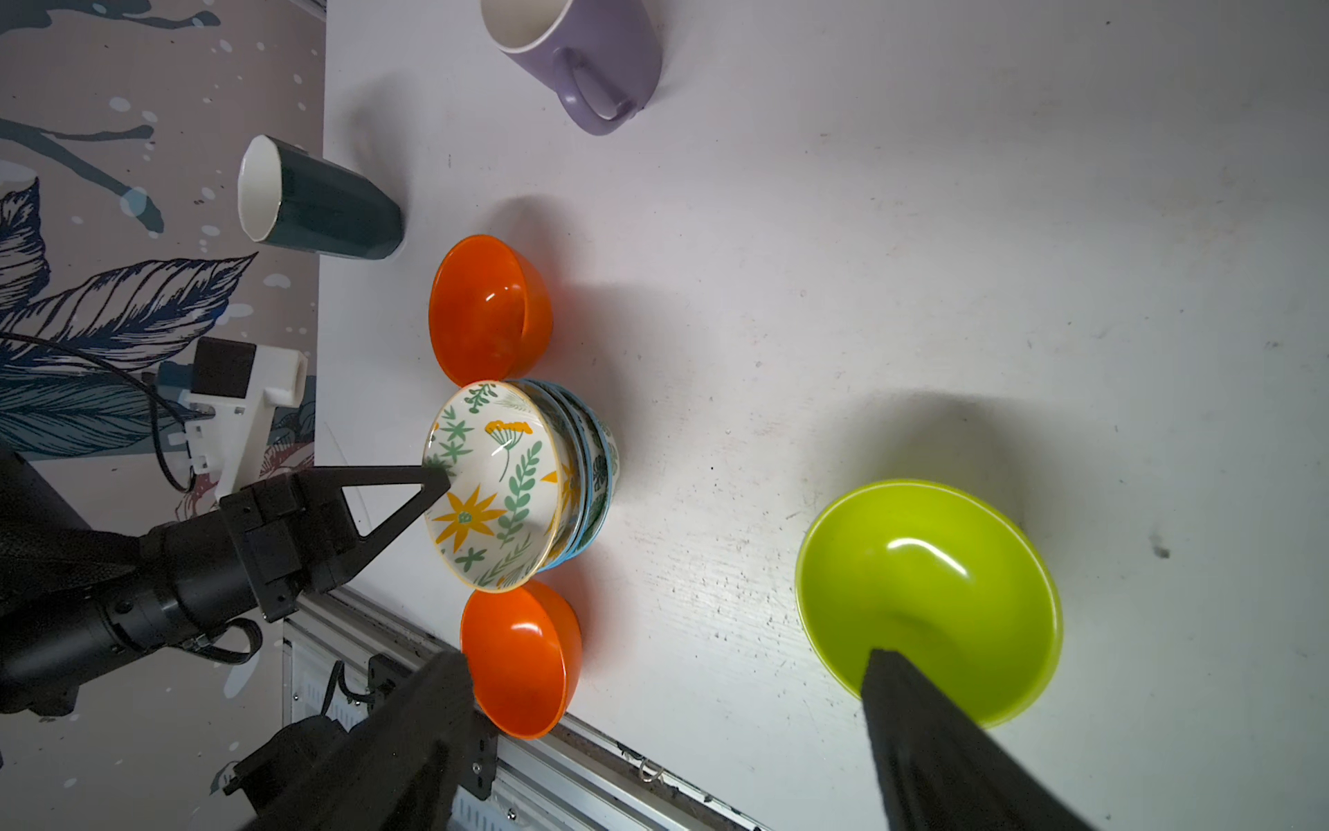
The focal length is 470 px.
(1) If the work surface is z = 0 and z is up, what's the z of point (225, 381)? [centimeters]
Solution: 19.0 centimetres
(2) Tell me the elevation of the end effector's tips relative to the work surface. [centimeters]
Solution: 21.9 centimetres
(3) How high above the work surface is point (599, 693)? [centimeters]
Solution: 0.0 centimetres
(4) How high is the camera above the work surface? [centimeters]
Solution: 30.2 centimetres
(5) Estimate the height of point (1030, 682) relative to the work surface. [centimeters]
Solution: 5.6 centimetres
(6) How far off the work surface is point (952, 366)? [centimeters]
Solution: 0.0 centimetres
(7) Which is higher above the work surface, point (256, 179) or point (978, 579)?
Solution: Point (256, 179)
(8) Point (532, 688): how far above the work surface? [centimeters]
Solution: 2.5 centimetres
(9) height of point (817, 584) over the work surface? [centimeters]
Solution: 4.4 centimetres
